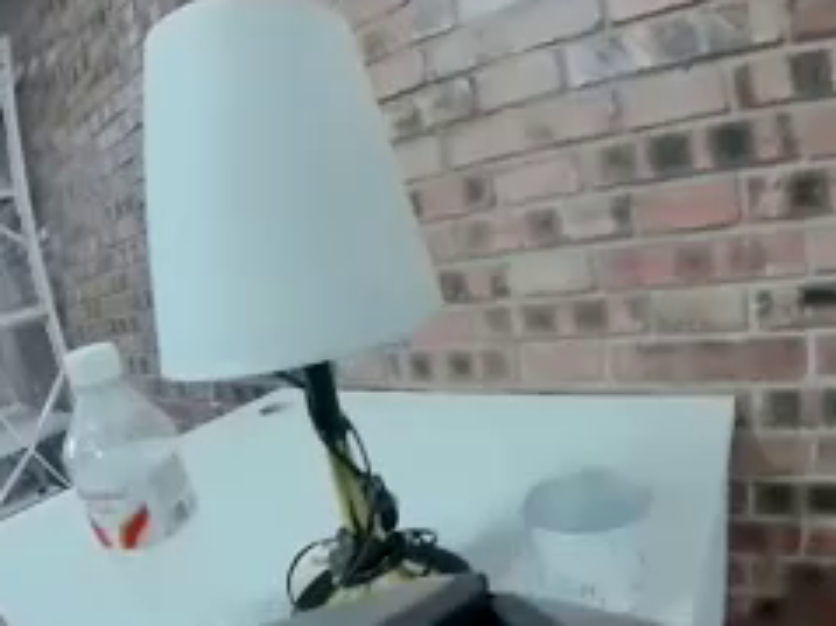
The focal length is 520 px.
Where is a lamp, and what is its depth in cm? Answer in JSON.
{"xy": [278, 190], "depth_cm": 21.4}
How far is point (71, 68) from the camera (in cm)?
119.5
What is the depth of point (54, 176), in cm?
139.7
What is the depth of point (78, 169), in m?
1.29
